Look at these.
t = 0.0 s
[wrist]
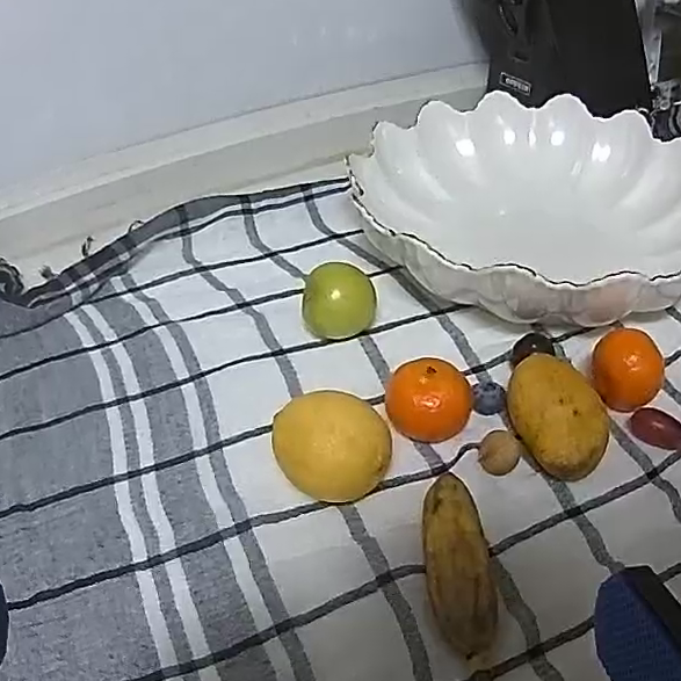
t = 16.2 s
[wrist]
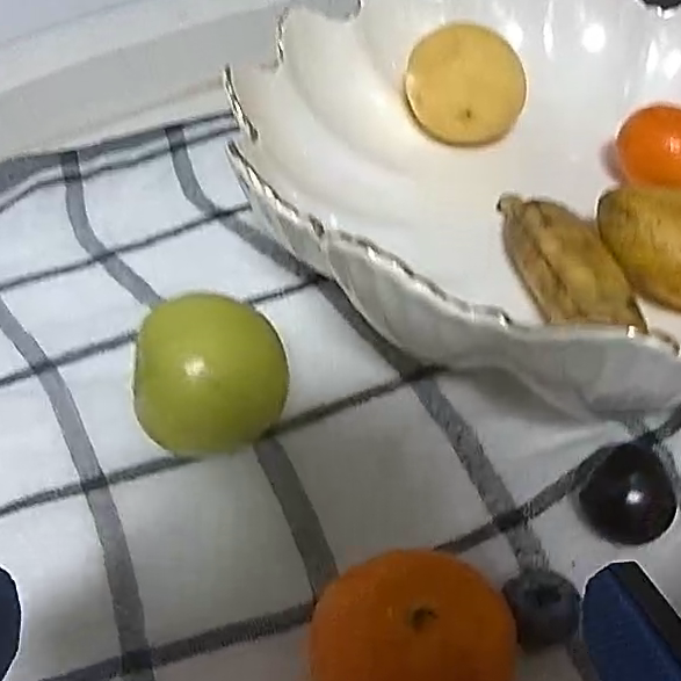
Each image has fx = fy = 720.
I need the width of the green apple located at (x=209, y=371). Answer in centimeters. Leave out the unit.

4.5

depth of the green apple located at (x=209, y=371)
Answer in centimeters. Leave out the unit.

19.5

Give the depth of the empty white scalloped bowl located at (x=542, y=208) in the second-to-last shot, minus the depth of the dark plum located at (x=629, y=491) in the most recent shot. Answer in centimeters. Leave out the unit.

37.3

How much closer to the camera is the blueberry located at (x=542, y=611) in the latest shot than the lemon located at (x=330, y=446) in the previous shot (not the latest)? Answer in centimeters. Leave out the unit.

17.5

